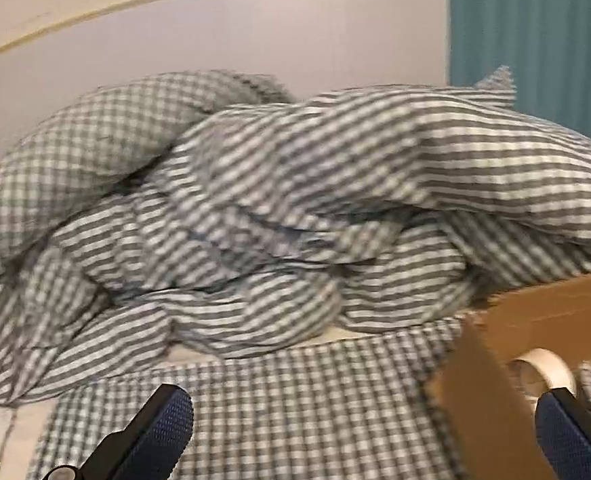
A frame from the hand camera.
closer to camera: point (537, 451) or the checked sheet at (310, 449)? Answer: point (537, 451)
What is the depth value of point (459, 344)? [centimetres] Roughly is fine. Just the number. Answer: 38
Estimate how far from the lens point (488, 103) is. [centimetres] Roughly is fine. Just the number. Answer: 90
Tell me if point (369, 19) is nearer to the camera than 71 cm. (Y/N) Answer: N.
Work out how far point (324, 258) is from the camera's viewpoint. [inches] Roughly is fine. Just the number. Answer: 21
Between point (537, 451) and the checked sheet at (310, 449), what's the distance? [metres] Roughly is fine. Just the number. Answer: 0.26
